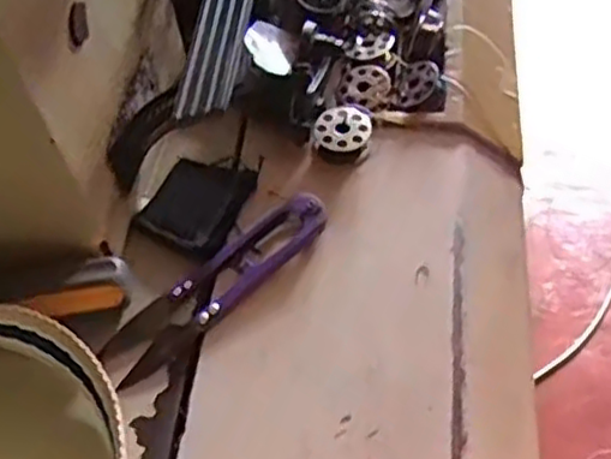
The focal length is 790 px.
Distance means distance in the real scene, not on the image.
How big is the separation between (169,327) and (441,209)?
11.9 centimetres

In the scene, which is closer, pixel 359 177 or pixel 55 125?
pixel 55 125

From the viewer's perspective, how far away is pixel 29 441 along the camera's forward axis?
0.272 metres

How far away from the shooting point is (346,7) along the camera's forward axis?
393 millimetres

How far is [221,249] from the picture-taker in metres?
0.315

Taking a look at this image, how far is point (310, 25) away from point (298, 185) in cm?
8.3

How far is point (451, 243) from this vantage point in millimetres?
311

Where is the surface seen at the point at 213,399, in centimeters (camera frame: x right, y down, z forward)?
(-3.2, 5.9, 27.6)

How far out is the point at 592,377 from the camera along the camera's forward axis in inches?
42.97

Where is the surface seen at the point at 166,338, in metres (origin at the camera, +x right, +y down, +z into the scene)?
(-0.051, 0.040, 0.292)

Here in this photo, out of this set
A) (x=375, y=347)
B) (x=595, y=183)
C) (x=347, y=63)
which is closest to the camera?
(x=375, y=347)

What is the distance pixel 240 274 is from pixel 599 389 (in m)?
0.909

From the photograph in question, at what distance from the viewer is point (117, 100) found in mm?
301

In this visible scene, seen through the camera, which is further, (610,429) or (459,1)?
(610,429)

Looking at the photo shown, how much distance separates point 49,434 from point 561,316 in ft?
3.323

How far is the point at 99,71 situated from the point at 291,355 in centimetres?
12.4

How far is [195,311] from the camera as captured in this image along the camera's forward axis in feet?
0.976

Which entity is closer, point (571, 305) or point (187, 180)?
point (187, 180)

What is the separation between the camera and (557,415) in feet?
3.506

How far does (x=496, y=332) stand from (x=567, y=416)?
0.847 meters

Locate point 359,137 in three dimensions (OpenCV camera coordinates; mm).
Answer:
(23, -39, 335)

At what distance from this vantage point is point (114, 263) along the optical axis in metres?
0.294

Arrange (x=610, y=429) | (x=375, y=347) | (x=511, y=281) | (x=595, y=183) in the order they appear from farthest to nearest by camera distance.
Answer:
(x=595, y=183) > (x=610, y=429) > (x=511, y=281) > (x=375, y=347)
